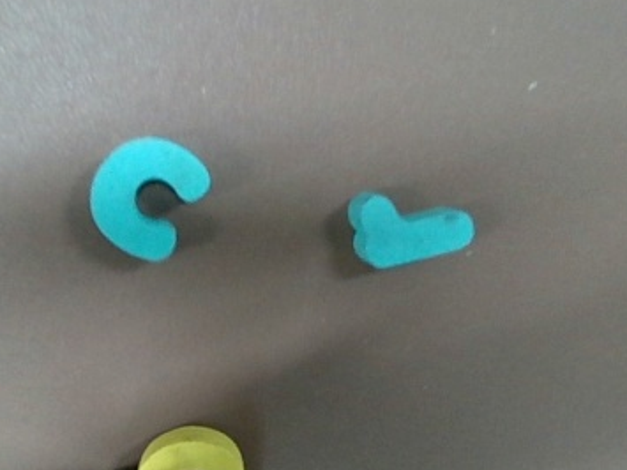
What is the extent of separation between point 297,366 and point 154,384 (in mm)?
33

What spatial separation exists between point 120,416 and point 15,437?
2.4 centimetres

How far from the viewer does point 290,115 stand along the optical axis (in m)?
0.149

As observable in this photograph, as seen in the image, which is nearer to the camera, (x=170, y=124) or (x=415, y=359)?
(x=170, y=124)

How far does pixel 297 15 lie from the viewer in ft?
0.481

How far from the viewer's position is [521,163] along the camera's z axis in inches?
6.50

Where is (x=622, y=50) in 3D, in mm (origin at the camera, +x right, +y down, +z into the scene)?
(70, -42, 167)

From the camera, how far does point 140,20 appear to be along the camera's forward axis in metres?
0.138

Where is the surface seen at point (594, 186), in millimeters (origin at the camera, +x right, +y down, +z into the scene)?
(66, -11, 171)

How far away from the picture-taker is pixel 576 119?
0.167 metres

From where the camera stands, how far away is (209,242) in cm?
14.9

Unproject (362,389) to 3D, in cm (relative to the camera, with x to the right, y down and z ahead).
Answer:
(1.1, 3.7, 16.3)

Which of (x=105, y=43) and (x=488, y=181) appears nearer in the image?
(x=105, y=43)

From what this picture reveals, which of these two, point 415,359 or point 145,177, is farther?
point 415,359

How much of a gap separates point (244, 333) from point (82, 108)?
2.37 inches

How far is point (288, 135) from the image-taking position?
150mm

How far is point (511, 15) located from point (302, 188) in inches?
2.37

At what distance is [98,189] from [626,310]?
13.1cm

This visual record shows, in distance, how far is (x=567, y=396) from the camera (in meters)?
0.178

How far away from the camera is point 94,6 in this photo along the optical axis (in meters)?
0.136

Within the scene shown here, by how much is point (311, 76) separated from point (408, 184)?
3.3cm
